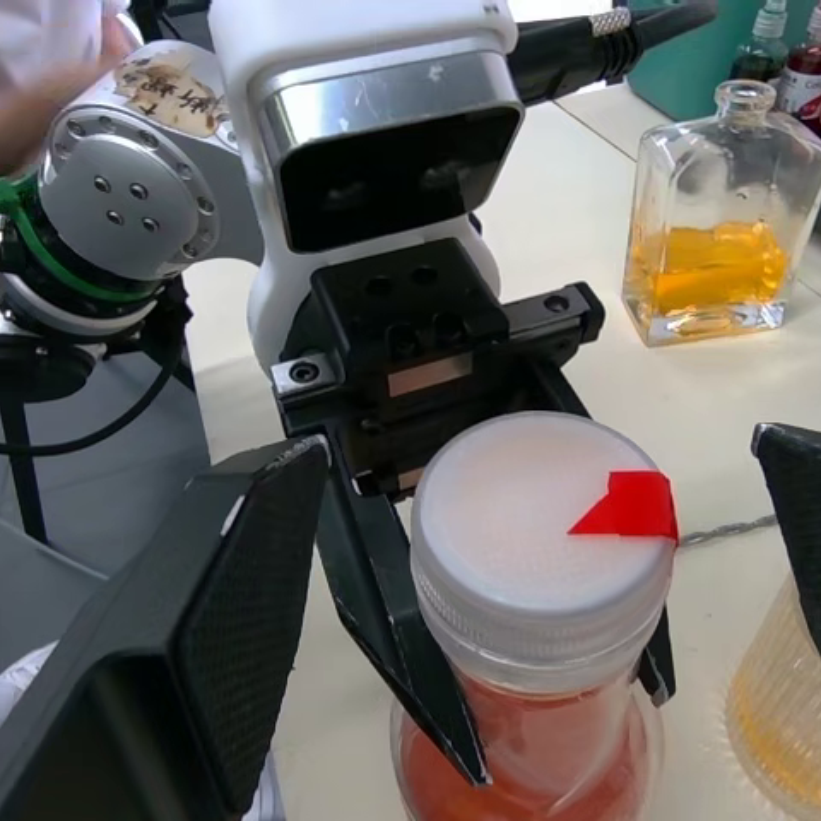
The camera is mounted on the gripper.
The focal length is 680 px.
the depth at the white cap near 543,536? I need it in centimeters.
9.9
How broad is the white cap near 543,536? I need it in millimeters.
39
